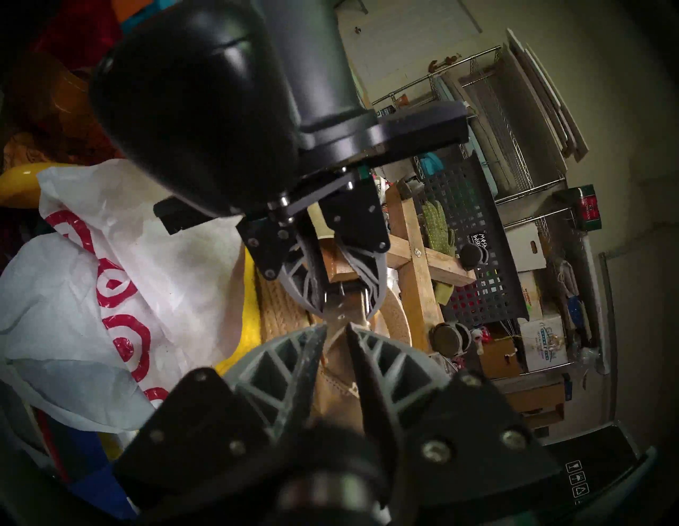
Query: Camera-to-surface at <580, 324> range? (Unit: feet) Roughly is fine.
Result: around 5 ft
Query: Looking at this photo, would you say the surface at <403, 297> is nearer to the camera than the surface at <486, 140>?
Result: yes
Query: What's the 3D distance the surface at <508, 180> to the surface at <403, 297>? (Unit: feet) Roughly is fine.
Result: around 7 ft
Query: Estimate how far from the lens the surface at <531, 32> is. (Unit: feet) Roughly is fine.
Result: around 6 ft
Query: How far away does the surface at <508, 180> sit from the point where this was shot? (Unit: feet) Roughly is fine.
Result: around 6 ft
